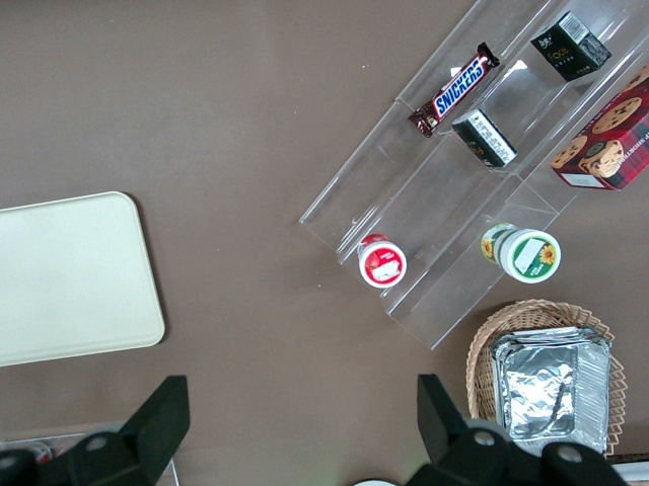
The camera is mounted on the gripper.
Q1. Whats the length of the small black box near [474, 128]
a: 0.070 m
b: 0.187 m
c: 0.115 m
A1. a

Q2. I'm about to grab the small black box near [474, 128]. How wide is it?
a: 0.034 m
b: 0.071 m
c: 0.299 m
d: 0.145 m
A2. a

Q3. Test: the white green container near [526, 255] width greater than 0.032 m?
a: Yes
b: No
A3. a

